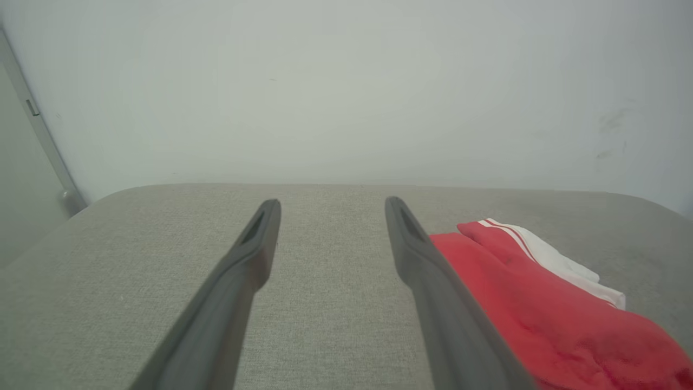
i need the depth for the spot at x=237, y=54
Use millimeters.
Roughly 540 millimeters from the viewpoint.

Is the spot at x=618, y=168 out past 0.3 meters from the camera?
yes

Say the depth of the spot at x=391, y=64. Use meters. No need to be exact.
About 0.56 meters.

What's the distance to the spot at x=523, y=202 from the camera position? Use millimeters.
Approximately 456 millimeters.

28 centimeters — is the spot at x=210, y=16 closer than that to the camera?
no

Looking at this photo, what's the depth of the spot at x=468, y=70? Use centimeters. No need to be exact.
Estimated at 57 centimeters.

